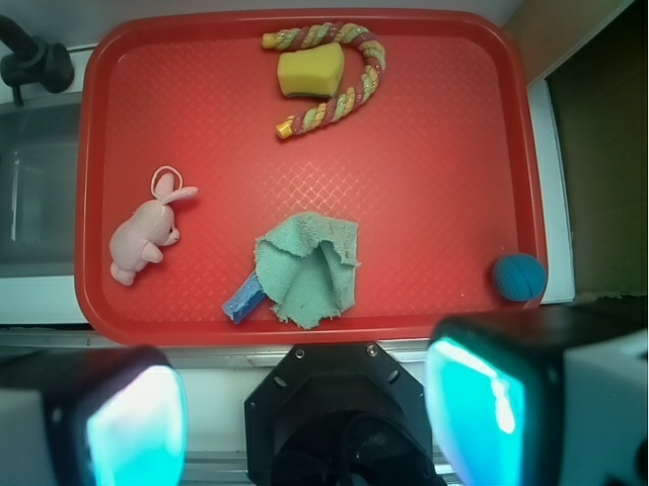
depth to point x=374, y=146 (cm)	32.4
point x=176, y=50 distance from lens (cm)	33.3
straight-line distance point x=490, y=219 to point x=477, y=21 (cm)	20.6
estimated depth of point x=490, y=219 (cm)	31.7
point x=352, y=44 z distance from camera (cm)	32.9
